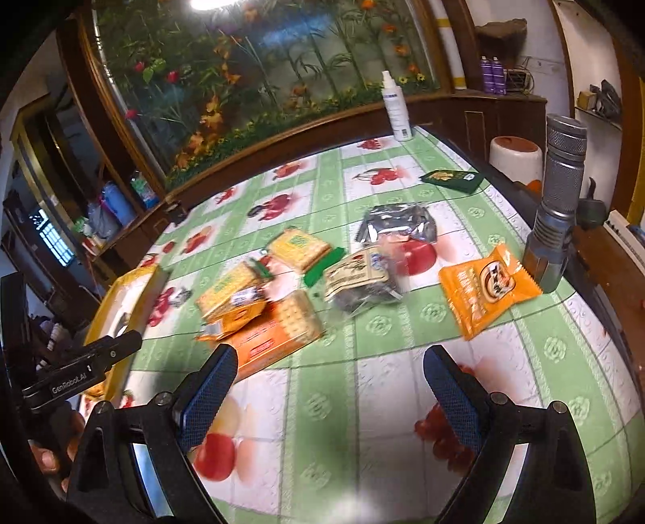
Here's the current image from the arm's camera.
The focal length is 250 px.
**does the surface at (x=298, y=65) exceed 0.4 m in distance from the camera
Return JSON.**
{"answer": true}

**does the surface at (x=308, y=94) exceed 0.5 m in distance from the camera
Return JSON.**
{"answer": true}

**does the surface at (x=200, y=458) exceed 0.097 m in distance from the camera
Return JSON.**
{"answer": true}

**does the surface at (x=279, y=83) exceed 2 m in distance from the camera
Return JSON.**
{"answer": false}

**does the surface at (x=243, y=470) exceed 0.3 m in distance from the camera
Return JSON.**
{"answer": false}

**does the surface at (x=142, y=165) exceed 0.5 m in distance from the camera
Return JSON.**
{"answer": true}

